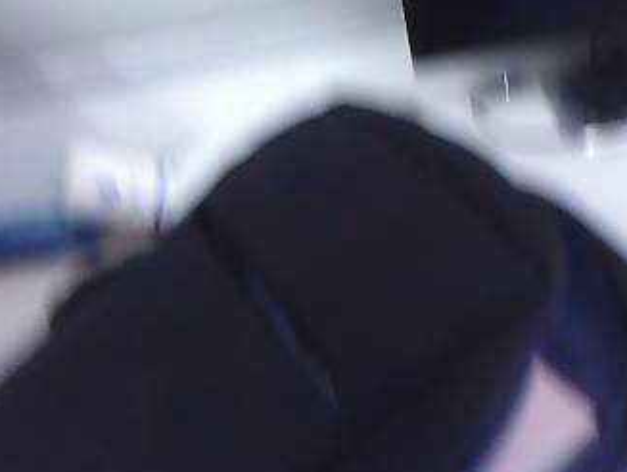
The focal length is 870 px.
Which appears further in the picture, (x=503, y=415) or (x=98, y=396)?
(x=98, y=396)

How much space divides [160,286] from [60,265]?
0.370 m

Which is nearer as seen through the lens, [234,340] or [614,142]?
[234,340]

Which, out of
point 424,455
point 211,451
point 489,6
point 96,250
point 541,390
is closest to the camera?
point 424,455

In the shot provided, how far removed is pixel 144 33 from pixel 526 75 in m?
0.368

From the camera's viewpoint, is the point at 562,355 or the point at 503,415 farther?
the point at 562,355

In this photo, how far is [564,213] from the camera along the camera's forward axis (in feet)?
1.727

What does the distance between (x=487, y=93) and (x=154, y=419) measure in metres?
0.517

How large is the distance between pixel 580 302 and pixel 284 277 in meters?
0.177

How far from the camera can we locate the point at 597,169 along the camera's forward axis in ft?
2.315

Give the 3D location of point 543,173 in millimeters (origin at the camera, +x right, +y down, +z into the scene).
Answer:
(193, -53, 716)

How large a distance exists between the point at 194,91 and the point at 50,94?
0.426ft

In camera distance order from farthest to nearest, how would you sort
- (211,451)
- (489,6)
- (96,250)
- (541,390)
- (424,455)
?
(96,250) → (489,6) → (541,390) → (211,451) → (424,455)

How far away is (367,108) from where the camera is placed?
0.548m

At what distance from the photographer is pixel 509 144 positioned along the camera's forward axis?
760mm

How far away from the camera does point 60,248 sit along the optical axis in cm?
85.3

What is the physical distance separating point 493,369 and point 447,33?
429 mm

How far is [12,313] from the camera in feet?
2.579

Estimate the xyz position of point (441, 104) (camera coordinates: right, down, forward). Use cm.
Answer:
(12.4, -12.8, 83.7)

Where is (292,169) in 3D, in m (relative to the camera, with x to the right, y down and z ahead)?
(-0.012, -0.040, 0.526)

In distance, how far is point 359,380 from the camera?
405 mm

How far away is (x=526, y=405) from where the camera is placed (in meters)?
0.471

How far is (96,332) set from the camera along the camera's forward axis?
49.1 cm
